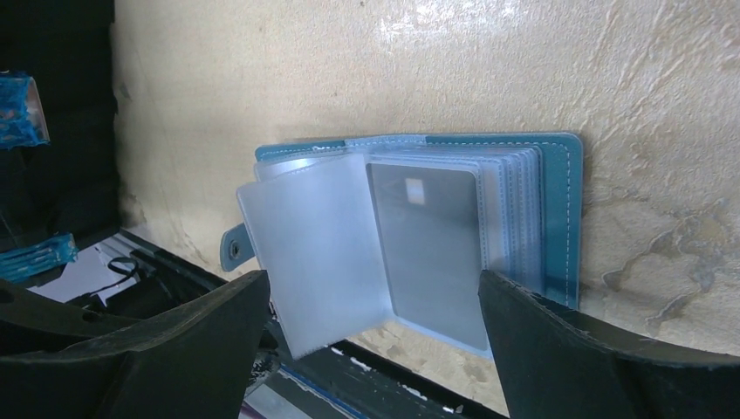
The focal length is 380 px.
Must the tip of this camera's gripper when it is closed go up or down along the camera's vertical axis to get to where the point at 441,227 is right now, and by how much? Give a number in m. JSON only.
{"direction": "up", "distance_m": 0.021}

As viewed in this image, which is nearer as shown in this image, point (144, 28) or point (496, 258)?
point (496, 258)

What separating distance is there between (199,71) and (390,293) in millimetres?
187

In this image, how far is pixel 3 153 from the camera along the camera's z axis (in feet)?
0.913

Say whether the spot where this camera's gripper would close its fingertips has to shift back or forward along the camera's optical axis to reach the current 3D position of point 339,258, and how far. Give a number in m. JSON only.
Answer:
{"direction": "forward", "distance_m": 0.035}

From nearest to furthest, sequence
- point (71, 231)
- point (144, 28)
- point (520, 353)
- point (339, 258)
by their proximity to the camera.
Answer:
1. point (520, 353)
2. point (339, 258)
3. point (144, 28)
4. point (71, 231)

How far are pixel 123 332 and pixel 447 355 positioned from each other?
0.557 feet

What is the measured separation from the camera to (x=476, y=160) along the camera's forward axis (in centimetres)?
13.4

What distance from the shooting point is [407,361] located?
238 mm

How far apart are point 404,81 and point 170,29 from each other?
18.3 cm

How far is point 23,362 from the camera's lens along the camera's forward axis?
0.046 meters

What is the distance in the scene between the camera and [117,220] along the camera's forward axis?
50.7cm

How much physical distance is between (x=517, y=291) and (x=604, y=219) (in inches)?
1.75

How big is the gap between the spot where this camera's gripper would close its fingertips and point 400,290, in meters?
0.047

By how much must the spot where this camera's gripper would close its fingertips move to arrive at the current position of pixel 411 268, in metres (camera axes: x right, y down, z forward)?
(0.018, -0.001, 0.031)

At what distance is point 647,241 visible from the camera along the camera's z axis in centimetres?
12.4

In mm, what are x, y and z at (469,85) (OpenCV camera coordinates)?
(34, -48, 139)

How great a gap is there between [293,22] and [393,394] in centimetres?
23.3

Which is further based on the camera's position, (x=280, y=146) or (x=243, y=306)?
(x=280, y=146)

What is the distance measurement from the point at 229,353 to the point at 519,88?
0.409 ft

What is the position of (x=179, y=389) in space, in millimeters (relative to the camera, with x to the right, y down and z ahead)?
(-43, 38, 81)

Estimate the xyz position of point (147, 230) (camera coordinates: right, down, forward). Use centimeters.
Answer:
(-28.1, 2.0, 45.9)

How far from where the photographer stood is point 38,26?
245 mm

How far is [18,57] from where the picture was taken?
0.809 feet

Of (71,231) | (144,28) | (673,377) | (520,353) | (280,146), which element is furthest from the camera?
(71,231)

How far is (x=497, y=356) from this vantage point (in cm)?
12.5
